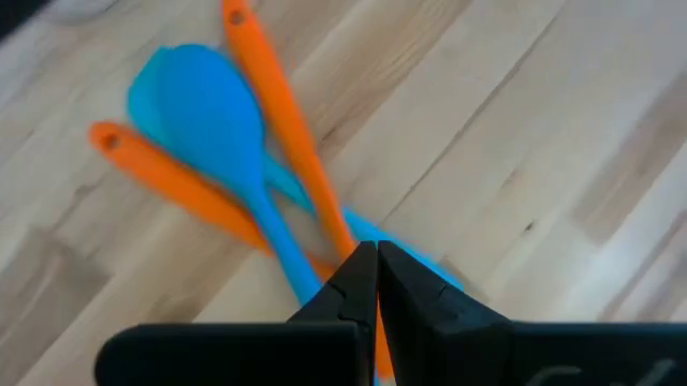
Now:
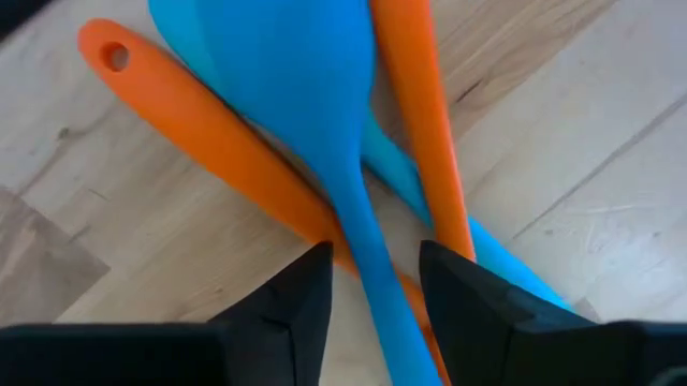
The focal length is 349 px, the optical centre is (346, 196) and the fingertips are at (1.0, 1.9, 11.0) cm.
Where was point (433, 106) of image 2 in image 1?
[304, 145]
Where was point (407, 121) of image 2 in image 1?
[291, 156]
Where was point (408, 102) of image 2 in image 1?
[289, 145]
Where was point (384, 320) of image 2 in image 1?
[298, 283]
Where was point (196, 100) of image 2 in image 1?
[161, 160]
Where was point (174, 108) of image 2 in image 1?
[147, 168]
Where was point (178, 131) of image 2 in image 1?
[151, 180]
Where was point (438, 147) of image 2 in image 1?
[314, 174]
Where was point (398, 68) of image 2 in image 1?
[279, 127]
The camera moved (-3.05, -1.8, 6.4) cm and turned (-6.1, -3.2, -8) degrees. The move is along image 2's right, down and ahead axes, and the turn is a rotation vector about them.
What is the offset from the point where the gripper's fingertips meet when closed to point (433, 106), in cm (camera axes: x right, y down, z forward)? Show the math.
Match in image 1: (304, 145)
Lens distortion: small
Corrected for the turn = (304, 145) rotated by (6.1, 3.2, 8) degrees = (333, 103)
Shift in x = 333 − 433 = -100 px
Pixels from centre = 333 − 346 = -13 px
Depth = (focal length × move right − pixels from centre × move ahead) ÷ shift = (349 × (-3.05) − (-13) × 6.4) ÷ (-100) = (-1064.45 − (-83.2)) ÷ (-100) = -981.25 ÷ (-100) = 9.8 cm
Right of the camera = (x − centre x) × depth ÷ focal length = (433 − 346) × 9.8 ÷ 349 = 2.4 cm
Down from the camera = (y − centre y) × depth ÷ focal length = (106 − 196) × 9.8 ÷ 349 = -2.5 cm
Offset = (right, down, depth) − fingertips = (2.4, -2.5, 9.8) − (1.0, 1.9, 11.0) = (1.4, -4.4, -1.2) cm
Between the fingers? no
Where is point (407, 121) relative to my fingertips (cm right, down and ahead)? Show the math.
Match in image 1: (291, 156)
Lens distortion: small
Corrected for the turn = (291, 156) rotated by (6.1, 3.2, 8) degrees = (319, 112)
Shift in x = 319 − 407 = -88 px
Pixels from centre = 319 − 346 = -27 px
Depth = (focal length × move right − pixels from centre × move ahead) ÷ shift = (349 × (-3.05) − (-27) × 6.4) ÷ (-88) = (-1064.45 − (-172.8)) ÷ (-88) = -891.65 ÷ (-88) = 10.1 cm
Right of the camera = (x − centre x) × depth ÷ focal length = (407 − 346) × 10.1 ÷ 349 = 1.8 cm
Down from the camera = (y − centre y) × depth ÷ focal length = (121 − 196) × 10.1 ÷ 349 = -2.2 cm
Offset = (right, down, depth) − fingertips = (1.8, -2.2, 10.1) − (1.0, 1.9, 11.0) = (0.8, -4.1, -0.9) cm
Between the fingers? no
